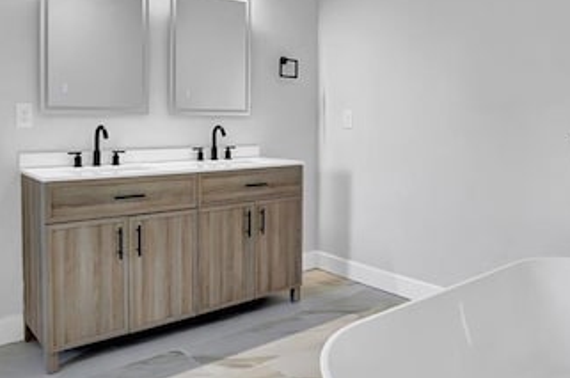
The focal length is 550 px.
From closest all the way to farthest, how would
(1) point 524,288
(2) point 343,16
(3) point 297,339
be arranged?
(1) point 524,288, (3) point 297,339, (2) point 343,16

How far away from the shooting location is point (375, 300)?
11.5ft

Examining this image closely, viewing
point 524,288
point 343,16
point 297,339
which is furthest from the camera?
point 343,16

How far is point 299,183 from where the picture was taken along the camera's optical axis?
340cm

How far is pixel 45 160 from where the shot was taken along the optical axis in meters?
2.78

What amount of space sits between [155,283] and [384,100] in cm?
183

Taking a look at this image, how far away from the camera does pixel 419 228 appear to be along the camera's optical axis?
135 inches

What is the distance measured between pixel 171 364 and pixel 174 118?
1.43 metres

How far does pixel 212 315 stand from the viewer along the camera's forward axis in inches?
127

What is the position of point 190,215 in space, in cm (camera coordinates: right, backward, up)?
(-50, -290, -13)

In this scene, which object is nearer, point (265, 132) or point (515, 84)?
point (515, 84)

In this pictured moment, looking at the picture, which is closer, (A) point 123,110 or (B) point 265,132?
(A) point 123,110

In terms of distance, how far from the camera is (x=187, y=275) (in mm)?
2922

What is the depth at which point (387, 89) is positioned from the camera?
3.53 m

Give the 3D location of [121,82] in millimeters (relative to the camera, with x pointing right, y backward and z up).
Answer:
(-926, -3030, 607)

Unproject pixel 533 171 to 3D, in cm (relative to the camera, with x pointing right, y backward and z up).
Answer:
(127, -287, 10)

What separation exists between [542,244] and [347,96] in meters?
1.58

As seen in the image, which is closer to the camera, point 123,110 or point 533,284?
point 533,284

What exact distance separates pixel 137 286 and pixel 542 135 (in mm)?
2155

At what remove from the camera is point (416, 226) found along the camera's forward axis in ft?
11.3

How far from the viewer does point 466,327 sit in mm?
2164

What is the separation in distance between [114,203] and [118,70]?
2.80 ft

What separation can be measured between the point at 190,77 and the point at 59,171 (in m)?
1.03
